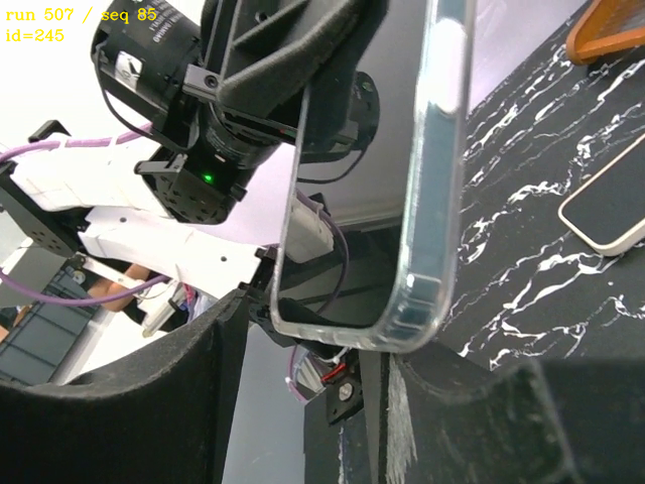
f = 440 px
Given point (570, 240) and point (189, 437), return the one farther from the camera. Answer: point (570, 240)
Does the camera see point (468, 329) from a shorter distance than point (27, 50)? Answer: Yes.
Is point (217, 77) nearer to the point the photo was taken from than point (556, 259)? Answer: Yes.
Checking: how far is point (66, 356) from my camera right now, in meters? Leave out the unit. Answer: 2.36
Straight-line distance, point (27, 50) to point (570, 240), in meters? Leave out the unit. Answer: 0.74
